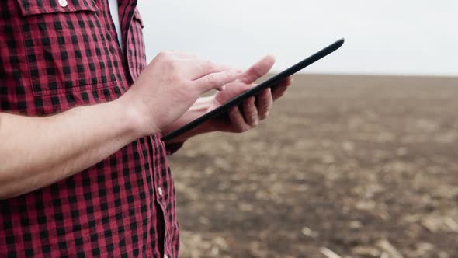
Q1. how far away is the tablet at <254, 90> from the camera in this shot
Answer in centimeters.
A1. 84.1 cm

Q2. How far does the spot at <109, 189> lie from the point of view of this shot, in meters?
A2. 0.818 m

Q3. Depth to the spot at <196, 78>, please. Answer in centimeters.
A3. 76.9 cm

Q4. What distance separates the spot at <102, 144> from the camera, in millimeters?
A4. 748 mm

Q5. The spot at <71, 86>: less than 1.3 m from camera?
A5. yes

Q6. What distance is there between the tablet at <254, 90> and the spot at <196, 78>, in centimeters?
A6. 9.6 cm

